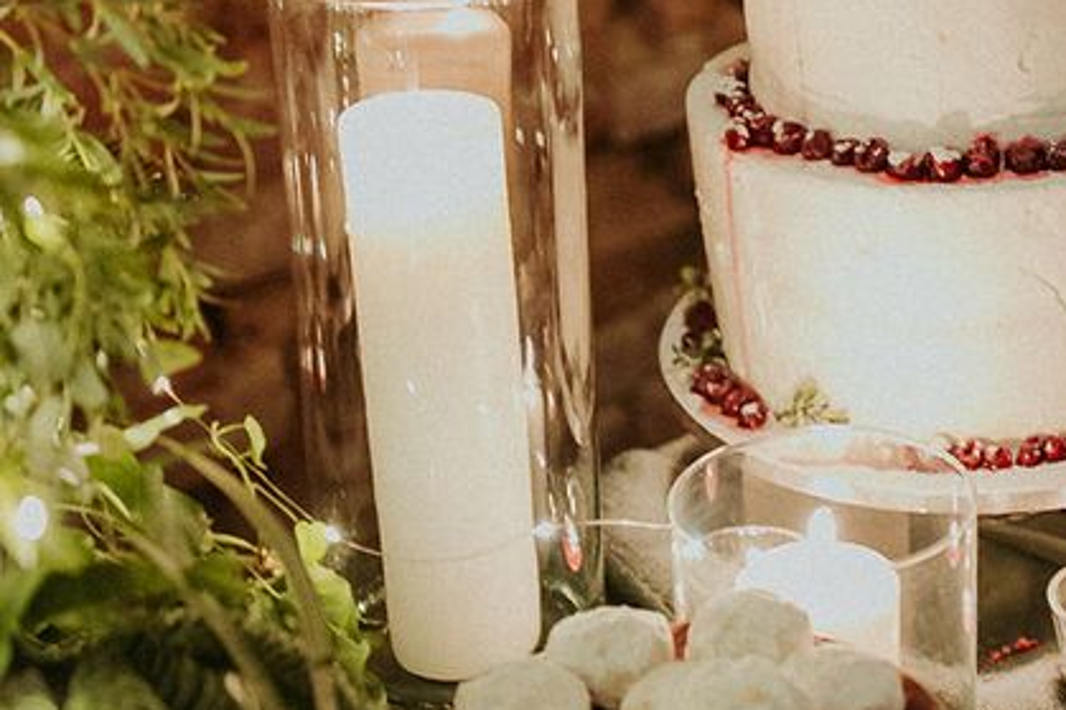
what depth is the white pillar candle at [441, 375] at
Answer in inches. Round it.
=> 54
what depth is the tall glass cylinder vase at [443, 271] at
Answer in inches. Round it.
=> 54
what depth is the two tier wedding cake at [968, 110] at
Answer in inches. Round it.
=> 58
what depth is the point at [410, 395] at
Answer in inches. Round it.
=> 54
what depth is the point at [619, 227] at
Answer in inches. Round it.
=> 82
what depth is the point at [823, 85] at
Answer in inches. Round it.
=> 58
